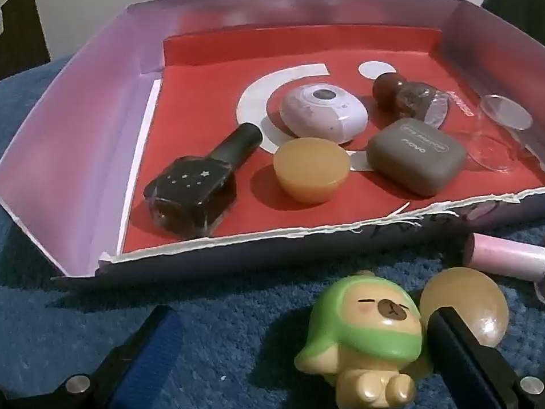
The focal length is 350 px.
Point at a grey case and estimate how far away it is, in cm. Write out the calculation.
Pixel: (412, 154)
Edge pixels: (376, 134), (454, 176)
Size in pixels = sqrt((454 - 376)^2 + (176 - 134)^2) = 89 px
True size ≈ 4.8 cm
Depth = focal length * true size / size in pixels = 350 * 4.8 / 89 = 18.9 cm
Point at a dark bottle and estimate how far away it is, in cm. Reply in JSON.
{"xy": [192, 195], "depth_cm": 14.4}
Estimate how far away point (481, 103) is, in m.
0.189
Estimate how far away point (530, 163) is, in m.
0.206
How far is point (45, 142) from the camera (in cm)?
12.2
